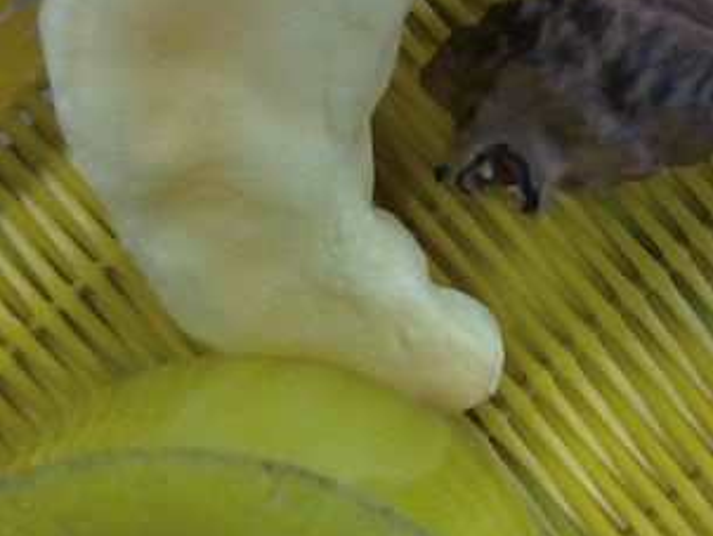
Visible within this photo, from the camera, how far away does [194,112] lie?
0.533ft

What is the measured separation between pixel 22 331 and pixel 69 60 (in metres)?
0.06

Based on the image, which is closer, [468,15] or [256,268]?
[256,268]

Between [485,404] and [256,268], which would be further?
[485,404]

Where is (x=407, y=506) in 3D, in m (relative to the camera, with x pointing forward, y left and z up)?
(0.141, -0.007, -0.031)

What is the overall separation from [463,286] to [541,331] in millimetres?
16

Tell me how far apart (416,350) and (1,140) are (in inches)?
3.46

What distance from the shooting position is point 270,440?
145 millimetres

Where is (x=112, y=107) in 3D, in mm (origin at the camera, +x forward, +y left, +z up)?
(161, 35, 23)

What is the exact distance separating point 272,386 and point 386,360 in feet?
0.07

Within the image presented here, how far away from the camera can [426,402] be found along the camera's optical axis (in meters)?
0.18

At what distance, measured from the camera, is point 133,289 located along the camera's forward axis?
20.3cm

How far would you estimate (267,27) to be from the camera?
0.518ft

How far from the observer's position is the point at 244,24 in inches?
6.20

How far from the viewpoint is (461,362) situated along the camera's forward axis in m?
0.18

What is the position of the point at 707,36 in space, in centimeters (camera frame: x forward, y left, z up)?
(16.5, -5.3, 3.5)

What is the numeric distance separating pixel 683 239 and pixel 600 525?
55 mm

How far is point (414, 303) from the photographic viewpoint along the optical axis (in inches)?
6.97

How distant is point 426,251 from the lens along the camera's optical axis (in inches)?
7.89
